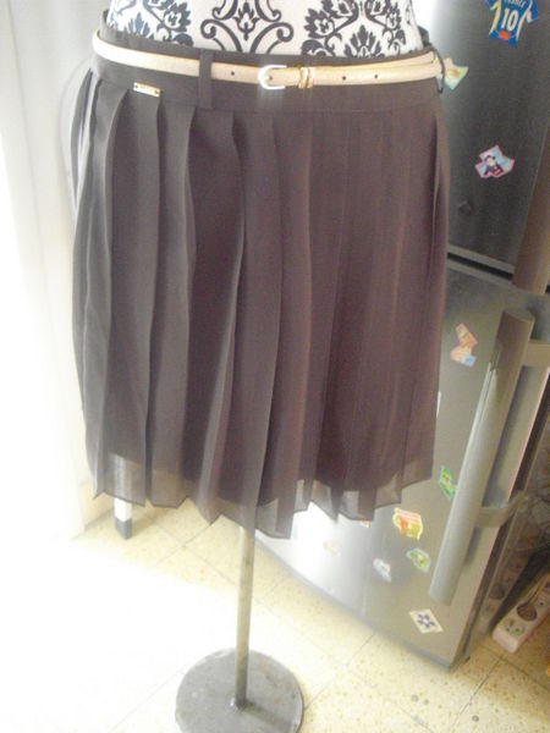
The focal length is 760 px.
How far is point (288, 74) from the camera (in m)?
0.663
